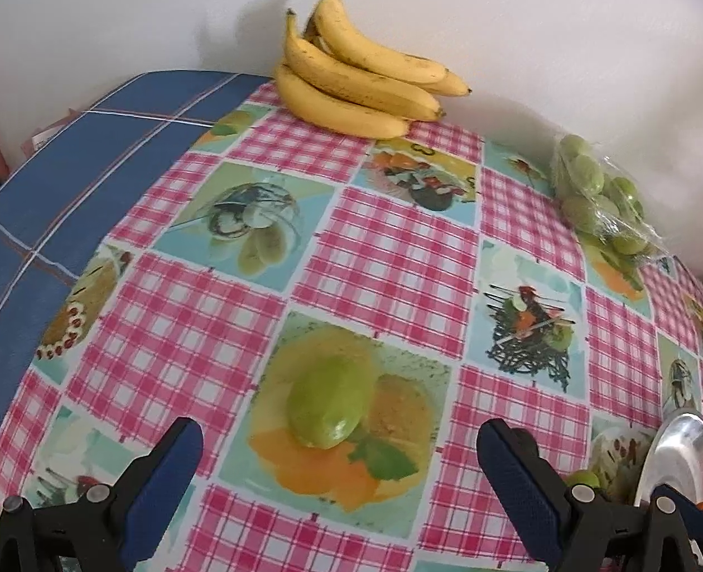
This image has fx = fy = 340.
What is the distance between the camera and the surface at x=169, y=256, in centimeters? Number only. 22.7
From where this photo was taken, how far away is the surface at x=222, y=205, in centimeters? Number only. 26.2
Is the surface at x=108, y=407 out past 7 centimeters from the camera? Yes
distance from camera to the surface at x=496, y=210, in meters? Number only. 0.307
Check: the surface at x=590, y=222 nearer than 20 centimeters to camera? No
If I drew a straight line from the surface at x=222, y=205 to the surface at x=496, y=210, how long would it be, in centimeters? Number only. 24.9
